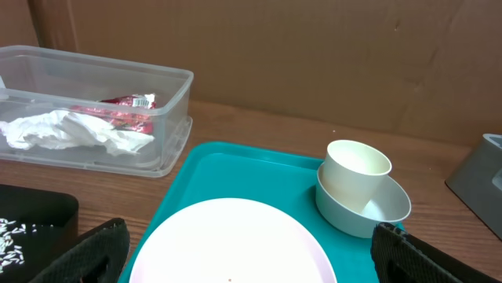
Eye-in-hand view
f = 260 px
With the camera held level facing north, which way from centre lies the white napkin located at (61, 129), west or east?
west

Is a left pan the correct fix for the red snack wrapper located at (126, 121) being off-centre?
yes

